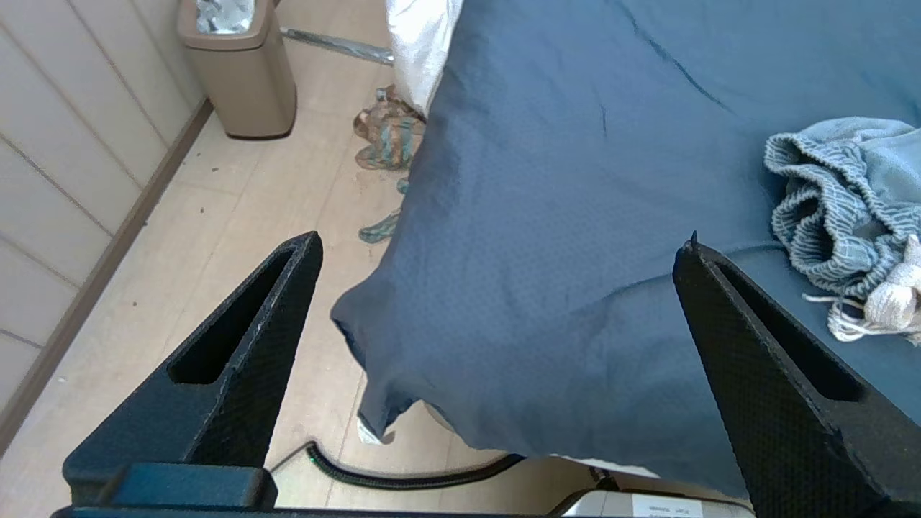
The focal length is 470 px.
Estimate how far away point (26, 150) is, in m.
0.795
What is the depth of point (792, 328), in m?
0.091
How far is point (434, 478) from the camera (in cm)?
89.7
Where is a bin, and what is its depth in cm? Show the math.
Location: (242, 71)
Edge pixels: (199, 77), (286, 54)
Size in the image = √((286 − 199)² + (77 − 54)²) = 90 px
Real size ≈ 19.9 cm
Distance from the camera = focal length × real size ÷ size in the image = 470 × 19.9 ÷ 90 = 103.9 cm
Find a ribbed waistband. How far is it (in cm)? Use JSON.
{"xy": [827, 194], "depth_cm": 39.4}
